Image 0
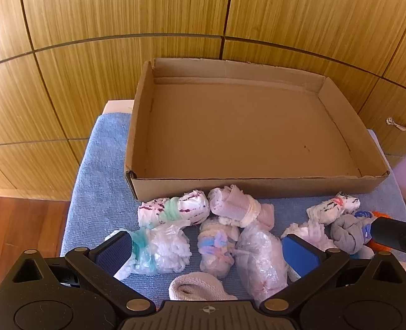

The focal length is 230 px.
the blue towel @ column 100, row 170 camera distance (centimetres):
25
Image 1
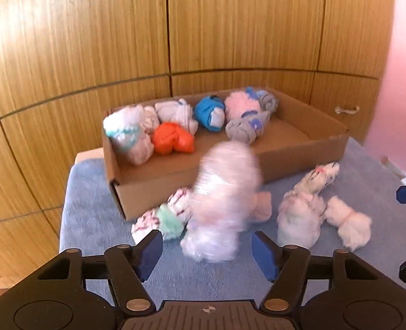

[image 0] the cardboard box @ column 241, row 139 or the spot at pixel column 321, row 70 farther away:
spot at pixel column 321, row 70
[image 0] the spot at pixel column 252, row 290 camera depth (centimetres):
17
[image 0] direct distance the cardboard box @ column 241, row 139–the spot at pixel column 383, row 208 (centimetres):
23
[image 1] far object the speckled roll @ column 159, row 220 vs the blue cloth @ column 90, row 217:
blue cloth
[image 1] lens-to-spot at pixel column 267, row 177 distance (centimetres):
25
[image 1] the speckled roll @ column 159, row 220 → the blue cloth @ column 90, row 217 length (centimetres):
9
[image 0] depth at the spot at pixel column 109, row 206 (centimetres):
23
